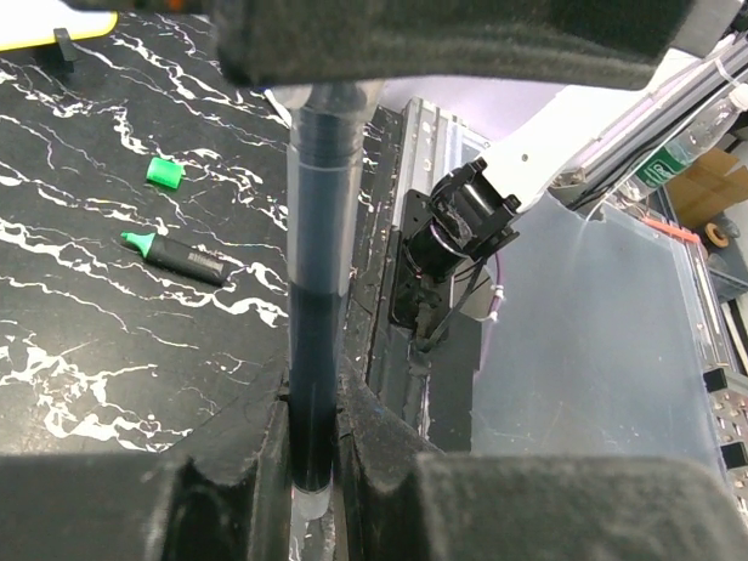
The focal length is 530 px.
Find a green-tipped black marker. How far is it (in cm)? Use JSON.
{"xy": [176, 258], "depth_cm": 47.4}
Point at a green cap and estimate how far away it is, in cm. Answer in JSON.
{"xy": [163, 170], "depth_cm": 51.6}
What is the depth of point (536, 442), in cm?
55.5
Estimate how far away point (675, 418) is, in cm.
66.7
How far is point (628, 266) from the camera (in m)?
0.790
